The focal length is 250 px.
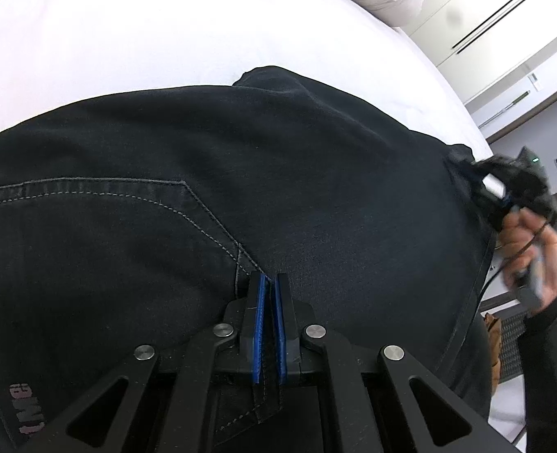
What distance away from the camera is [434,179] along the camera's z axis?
9.51 inches

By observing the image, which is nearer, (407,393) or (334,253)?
(407,393)

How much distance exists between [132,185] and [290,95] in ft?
0.383

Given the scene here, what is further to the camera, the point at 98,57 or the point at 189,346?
the point at 98,57

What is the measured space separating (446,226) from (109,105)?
30.6 cm

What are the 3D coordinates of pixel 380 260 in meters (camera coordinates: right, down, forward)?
(0.070, 0.023, 0.162)

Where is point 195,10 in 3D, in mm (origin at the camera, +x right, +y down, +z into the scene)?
(-98, -257, 206)

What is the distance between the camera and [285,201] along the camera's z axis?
141mm

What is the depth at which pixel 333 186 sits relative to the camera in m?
0.159

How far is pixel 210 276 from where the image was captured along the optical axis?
0.368ft

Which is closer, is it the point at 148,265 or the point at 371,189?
the point at 148,265

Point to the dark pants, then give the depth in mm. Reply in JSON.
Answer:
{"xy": [235, 166], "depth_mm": 133}

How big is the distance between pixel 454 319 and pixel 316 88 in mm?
242

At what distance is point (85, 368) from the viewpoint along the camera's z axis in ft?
0.231

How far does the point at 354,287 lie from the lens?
0.476 ft

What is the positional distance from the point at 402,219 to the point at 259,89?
0.479 ft

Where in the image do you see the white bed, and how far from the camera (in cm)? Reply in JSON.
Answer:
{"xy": [132, 35], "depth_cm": 15.0}

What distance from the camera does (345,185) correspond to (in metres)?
0.165

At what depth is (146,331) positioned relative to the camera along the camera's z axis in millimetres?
89
